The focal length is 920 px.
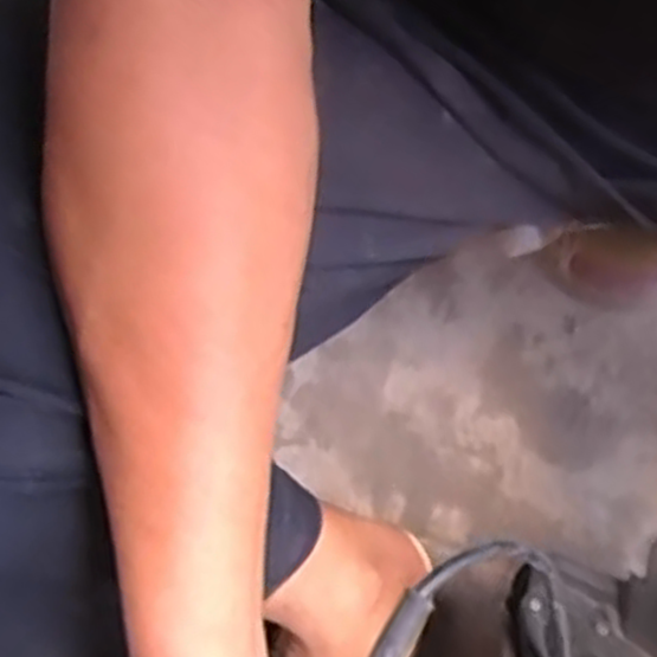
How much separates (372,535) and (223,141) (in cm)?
35.8

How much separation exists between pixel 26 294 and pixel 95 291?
0.03 metres

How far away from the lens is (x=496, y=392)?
711 millimetres

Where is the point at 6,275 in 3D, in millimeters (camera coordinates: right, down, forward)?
(-96, -17, 285)

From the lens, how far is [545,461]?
0.68 meters

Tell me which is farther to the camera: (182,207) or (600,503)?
(600,503)

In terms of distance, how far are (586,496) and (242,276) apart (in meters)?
0.46

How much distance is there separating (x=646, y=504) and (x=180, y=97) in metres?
0.51

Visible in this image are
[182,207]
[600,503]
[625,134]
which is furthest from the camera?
[600,503]

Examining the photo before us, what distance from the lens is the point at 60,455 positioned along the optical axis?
0.31 meters

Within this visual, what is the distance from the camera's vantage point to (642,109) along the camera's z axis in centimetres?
37.3

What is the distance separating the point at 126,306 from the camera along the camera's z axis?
10.93 inches

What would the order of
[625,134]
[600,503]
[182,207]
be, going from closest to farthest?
[182,207]
[625,134]
[600,503]

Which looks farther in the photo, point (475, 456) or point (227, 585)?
point (475, 456)

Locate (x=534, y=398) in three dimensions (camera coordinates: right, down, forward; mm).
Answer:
(160, 53, 704)

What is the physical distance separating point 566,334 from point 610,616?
267 mm

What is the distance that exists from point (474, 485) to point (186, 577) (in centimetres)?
42.4

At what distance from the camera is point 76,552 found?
1.155 feet

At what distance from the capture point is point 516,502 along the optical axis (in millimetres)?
674

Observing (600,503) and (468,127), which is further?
(600,503)

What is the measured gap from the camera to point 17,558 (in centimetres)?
34.5

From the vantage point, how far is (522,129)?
16.25 inches

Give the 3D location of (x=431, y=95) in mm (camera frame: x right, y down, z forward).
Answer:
(46, -104, 398)
